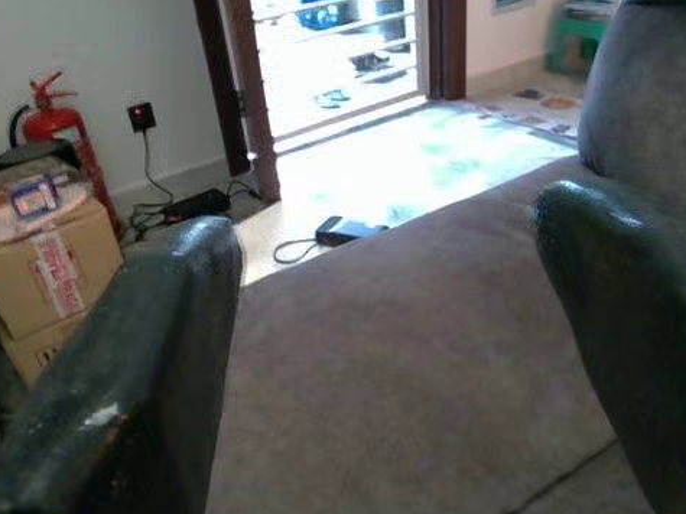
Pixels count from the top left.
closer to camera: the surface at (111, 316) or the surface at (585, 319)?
the surface at (111, 316)
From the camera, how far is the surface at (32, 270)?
985mm
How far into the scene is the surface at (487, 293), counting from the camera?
508mm
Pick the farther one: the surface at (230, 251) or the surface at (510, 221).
the surface at (510, 221)
